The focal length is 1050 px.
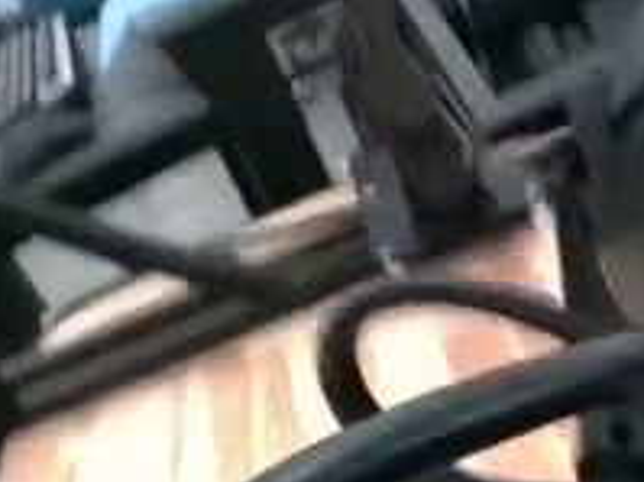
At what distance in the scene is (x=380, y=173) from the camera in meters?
0.81

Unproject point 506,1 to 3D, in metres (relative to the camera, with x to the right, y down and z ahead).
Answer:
(0.038, -0.048, 0.215)

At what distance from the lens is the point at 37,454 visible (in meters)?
0.77

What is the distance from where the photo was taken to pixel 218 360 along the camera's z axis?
778 millimetres

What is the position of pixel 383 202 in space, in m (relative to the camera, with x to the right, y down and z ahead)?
(0.049, -0.028, 0.793)

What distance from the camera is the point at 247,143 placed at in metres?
1.30

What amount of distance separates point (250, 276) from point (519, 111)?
0.61 m

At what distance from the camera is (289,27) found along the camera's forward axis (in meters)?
1.24

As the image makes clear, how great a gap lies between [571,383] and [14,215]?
2.456 ft

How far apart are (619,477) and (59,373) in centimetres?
71.4

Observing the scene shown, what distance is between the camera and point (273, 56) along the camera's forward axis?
1254mm

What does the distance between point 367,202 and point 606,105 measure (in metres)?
0.61

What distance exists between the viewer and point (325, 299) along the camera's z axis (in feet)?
2.60

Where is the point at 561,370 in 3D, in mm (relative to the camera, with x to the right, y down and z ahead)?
(23, 12, 97)

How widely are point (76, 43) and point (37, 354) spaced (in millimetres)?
893

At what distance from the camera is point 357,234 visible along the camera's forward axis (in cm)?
82.3

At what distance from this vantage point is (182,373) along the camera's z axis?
30.99 inches
